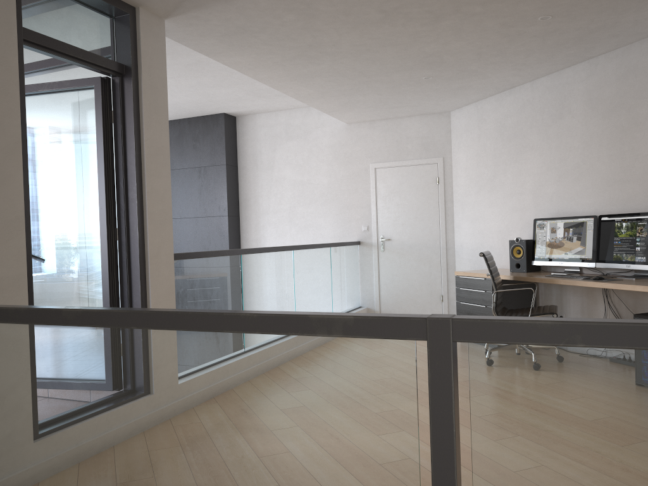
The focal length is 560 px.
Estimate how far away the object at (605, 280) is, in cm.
456.5
